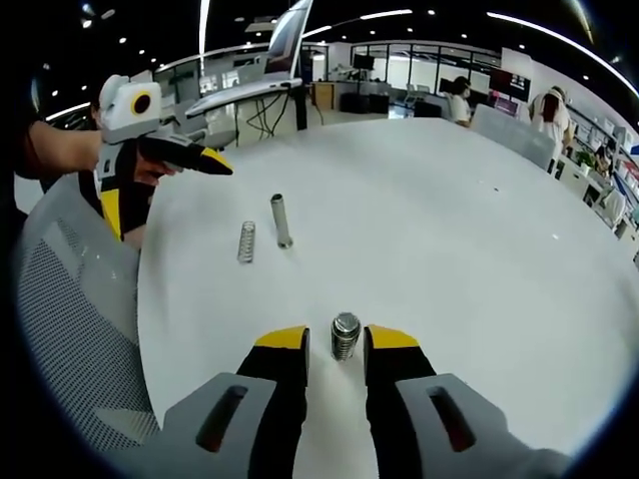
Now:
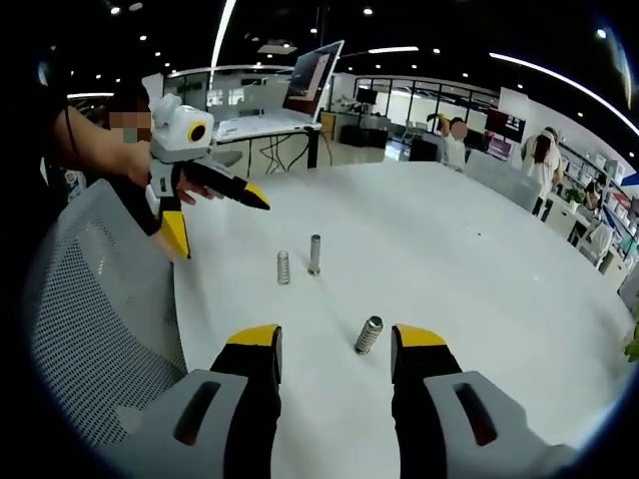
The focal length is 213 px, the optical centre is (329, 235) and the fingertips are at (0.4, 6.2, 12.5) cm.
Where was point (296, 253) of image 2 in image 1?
[267, 223]
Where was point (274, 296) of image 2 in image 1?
[233, 277]
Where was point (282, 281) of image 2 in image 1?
[244, 259]
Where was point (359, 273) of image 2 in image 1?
[344, 240]
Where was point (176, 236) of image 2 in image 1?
[109, 216]
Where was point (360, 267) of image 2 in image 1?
[346, 232]
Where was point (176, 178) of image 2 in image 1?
[132, 159]
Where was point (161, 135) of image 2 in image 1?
[106, 117]
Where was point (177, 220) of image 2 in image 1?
[112, 199]
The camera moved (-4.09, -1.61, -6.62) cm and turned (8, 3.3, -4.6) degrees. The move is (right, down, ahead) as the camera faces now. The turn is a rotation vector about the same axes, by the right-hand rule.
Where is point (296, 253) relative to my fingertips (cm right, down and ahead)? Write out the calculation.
Same point in image 1: (267, 223)
Lens distortion: small
Without the rotation = (267, 223) rotated by (-8, -3.3, 4.6) degrees = (253, 247)
Parallax in x = 253 - 296 = -43 px
Pixels from centre = 253 - 329 = -76 px
Depth = (focal length * move right - pixels from centre * move ahead) / parallax = (213 * (-4.09) - (-76) * (-6.62)) / (-43) = (-871.17 - 503.12) / (-43) = -1374.29 / (-43) = 32.0 cm
Right of the camera = (x - centre x) * depth / focal length = (296 - 329) * 32.0 / 213 = -5.0 cm
Down from the camera = (y - centre y) * depth / focal length = (253 - 235) * 32.0 / 213 = 2.7 cm
Offset = (right, down, depth) - fingertips = (-5.0, 2.7, 32.0) - (0.4, 6.2, 12.5) = (-5.4, -3.5, 19.5) cm
Between the fingers? no
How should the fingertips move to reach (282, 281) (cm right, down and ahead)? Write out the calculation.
Same point in image 1: (244, 259)
Lens distortion: small
Without the rotation = (244, 259) rotated by (-8, -3.3, 4.6) degrees = (224, 283)
Parallax in x = 224 - 282 = -58 px
Pixels from centre = 224 - 329 = -105 px
Depth = (focal length * move right - pixels from centre * move ahead) / parallax = (213 * (-4.09) - (-105) * (-6.62)) / (-58) = (-871.17 - 695.1) / (-58) = -1566.27 / (-58) = 27.0 cm
Right of the camera ~ -6.2 cm
Down from the camera ~ 6.1 cm
Offset = (right, down, depth) - fingertips = (-6.2, 6.1, 27.0) - (0.4, 6.2, 12.5) = (-6.6, -0.1, 14.5) cm
Between the fingers? no
